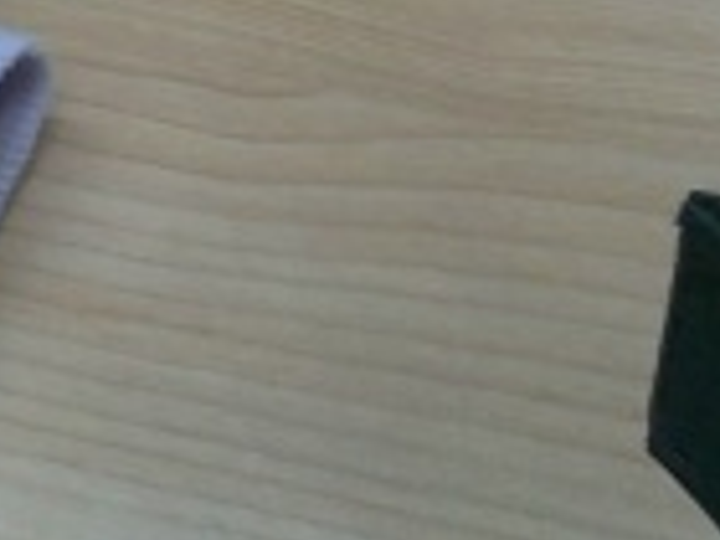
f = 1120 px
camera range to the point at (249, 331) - 17.0 cm
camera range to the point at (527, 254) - 18.3 cm
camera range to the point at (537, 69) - 20.4 cm
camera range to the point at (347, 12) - 20.7 cm
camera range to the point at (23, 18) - 19.8 cm
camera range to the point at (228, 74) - 19.6 cm
